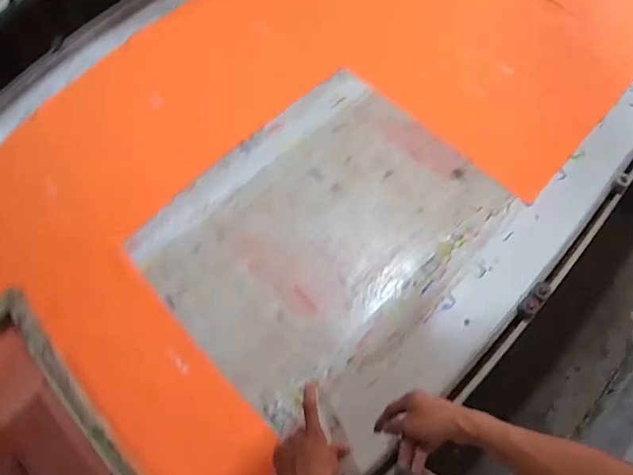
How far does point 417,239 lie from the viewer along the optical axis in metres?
0.810

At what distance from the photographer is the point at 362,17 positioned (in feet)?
3.226

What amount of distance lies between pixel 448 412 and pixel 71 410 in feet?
1.782

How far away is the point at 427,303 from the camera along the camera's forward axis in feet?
2.510

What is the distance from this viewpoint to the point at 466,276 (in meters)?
0.779

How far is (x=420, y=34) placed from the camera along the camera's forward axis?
965 mm

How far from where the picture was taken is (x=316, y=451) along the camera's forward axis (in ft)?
1.990

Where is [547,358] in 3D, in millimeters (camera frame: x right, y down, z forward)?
(768, 421, 1485)

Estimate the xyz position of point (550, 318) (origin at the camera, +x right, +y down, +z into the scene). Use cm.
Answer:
(84.0, 30.2, 161.2)

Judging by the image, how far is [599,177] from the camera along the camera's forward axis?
0.831 m

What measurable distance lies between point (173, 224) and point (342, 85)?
431 millimetres

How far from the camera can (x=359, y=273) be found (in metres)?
0.792

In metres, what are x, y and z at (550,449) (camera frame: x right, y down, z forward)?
(0.228, 0.220, 0.423)

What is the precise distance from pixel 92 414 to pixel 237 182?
0.472 meters

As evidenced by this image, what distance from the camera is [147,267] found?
83.4cm

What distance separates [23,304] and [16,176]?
51.7 centimetres
